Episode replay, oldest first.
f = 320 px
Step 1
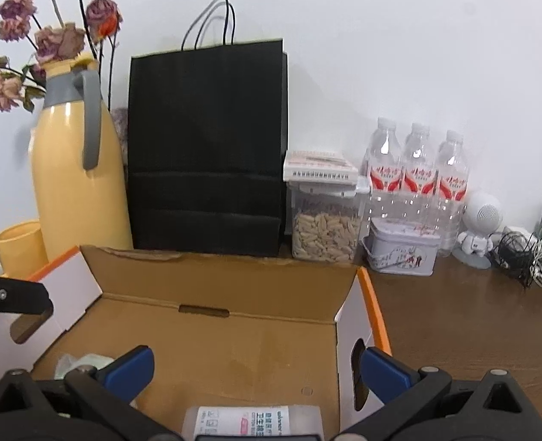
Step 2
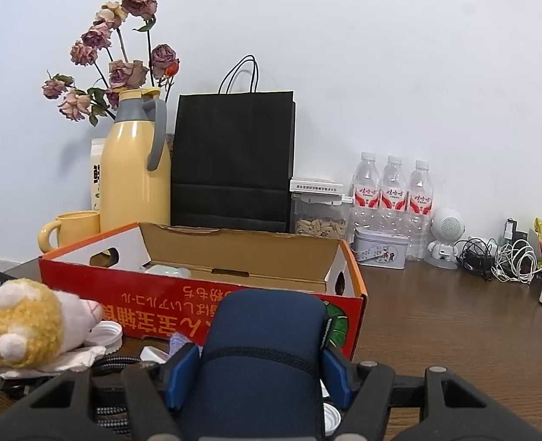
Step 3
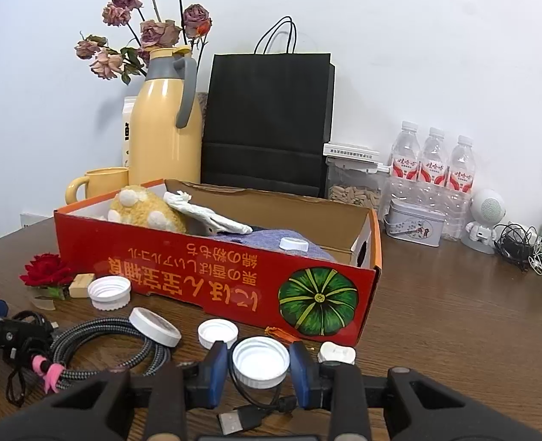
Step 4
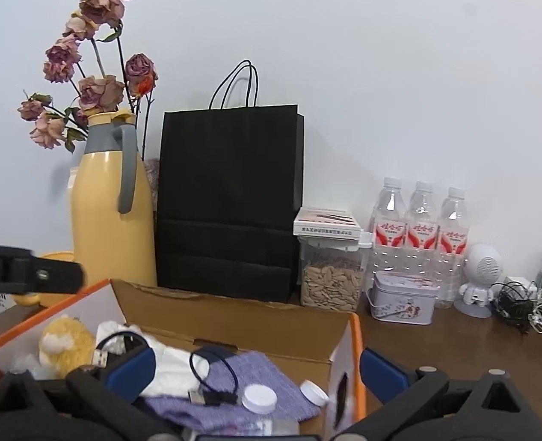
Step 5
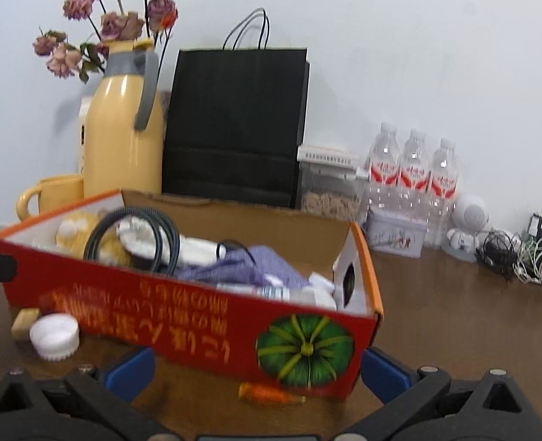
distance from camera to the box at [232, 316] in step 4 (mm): 363
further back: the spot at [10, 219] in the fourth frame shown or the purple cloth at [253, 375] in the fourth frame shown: spot at [10, 219] in the fourth frame shown
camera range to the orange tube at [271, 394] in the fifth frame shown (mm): 176
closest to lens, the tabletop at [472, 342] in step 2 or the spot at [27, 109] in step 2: tabletop at [472, 342] in step 2
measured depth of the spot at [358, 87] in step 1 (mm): 508
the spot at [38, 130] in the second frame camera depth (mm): 818
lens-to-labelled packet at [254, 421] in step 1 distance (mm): 156
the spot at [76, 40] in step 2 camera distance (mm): 759
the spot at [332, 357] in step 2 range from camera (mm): 104
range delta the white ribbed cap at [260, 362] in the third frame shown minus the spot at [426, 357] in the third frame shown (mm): -101
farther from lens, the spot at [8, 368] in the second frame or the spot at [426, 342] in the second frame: spot at [426, 342] in the second frame
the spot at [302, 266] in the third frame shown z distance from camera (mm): 223
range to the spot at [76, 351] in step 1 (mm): 257
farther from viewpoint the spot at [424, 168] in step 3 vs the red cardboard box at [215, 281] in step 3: spot at [424, 168] in step 3
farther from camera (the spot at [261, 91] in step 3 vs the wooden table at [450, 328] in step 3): spot at [261, 91] in step 3
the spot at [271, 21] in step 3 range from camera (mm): 655
